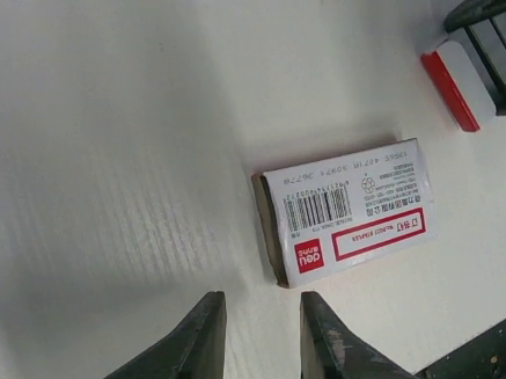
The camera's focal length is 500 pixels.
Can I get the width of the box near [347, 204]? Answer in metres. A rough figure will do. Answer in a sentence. The estimated width of the box near [347, 204] is 0.04 m.
